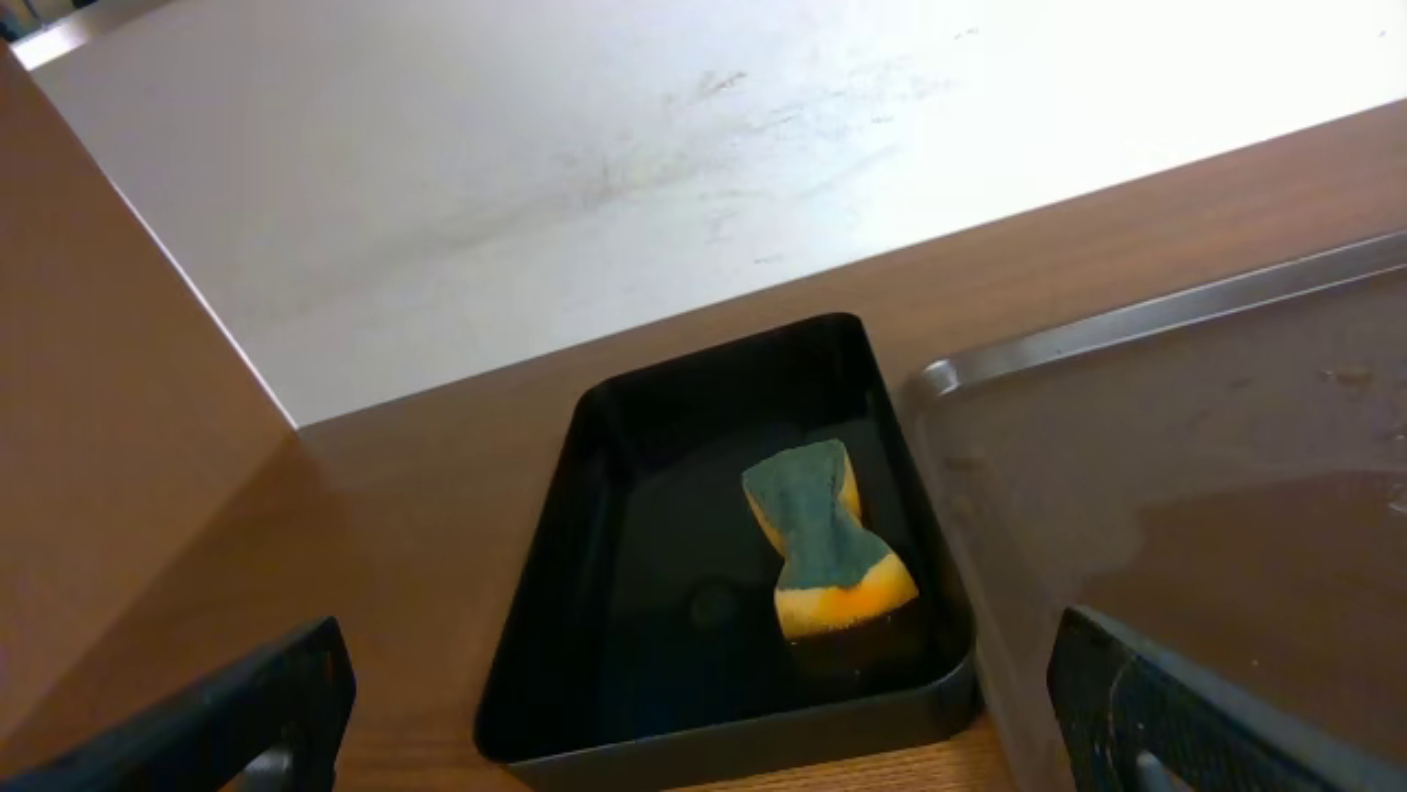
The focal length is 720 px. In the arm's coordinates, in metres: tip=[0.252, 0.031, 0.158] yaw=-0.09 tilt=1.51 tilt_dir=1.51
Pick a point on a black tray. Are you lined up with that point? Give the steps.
Black tray: at (726, 548)
Going straight down, the gripper lands: below the picture
Offset right in the picture ≈ -0.047 m
Offset up in the picture ≈ 0.209 m
Picture right, in the arm's axes = (cos(yaw), sin(yaw)) = (cos(-0.09), sin(-0.09)) = (0.996, -0.090)
Picture up, in the arm's axes = (-sin(yaw), cos(yaw)) = (0.090, 0.996)
Move = offset right * picture right + offset up * picture up = -0.047 * (0.996, -0.090) + 0.209 * (0.090, 0.996) = (-0.028, 0.212) m
Target = tip + move = (0.252, 0.031) + (-0.028, 0.212) = (0.224, 0.243) m
Distance to move = sqrt((-0.028)^2 + 0.212^2) = 0.214 m
Lined up (within 0.02 m)? 0.214 >= 0.02, so no
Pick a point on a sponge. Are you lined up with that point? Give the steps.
Sponge: at (821, 535)
Going straight down, the gripper lands: below the picture
Offset right in the picture ≈ 0.004 m
Offset up in the picture ≈ 0.166 m
Picture right, in the arm's axes = (cos(yaw), sin(yaw)) = (cos(-0.09), sin(-0.09)) = (0.996, -0.090)
Picture up, in the arm's axes = (-sin(yaw), cos(yaw)) = (0.090, 0.996)
Move = offset right * picture right + offset up * picture up = 0.004 * (0.996, -0.090) + 0.166 * (0.090, 0.996) = (0.019, 0.165) m
Target = tip + move = (0.252, 0.031) + (0.019, 0.165) = (0.271, 0.196) m
Distance to move = sqrt(0.019^2 + 0.165^2) = 0.166 m
Lined up (within 0.02 m)? 0.166 >= 0.02, so no
